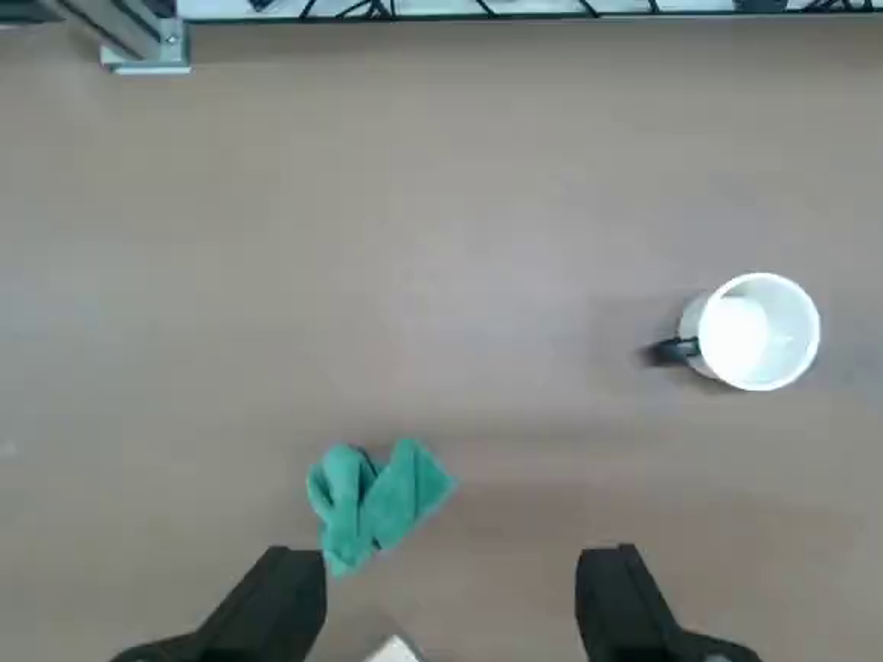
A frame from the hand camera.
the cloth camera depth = 54.3cm.
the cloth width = 12.7cm.
